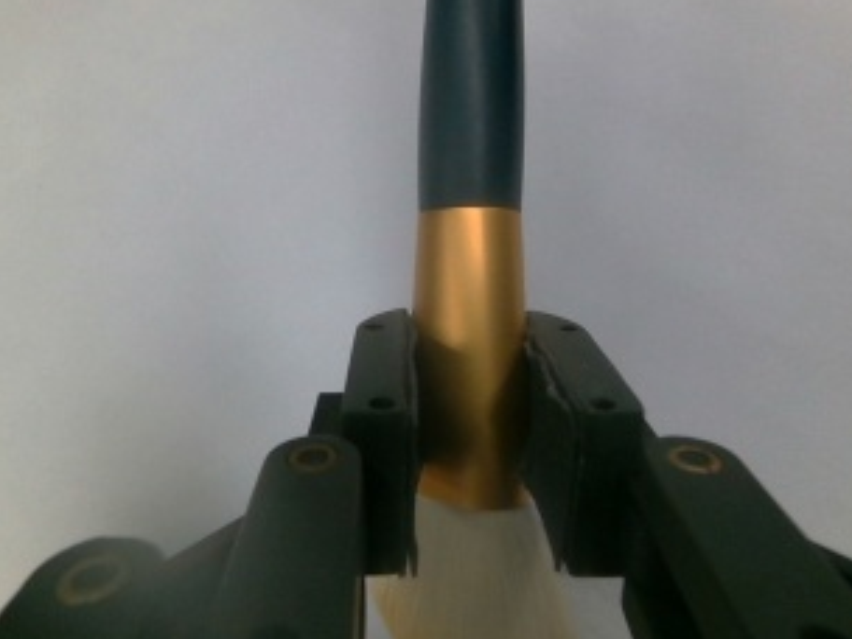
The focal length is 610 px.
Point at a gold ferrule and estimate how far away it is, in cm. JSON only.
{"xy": [466, 304], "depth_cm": 8.0}
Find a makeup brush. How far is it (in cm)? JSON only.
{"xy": [475, 609], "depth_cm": 7.6}
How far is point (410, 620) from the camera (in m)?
0.080
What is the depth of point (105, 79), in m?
0.180
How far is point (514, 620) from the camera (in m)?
0.076
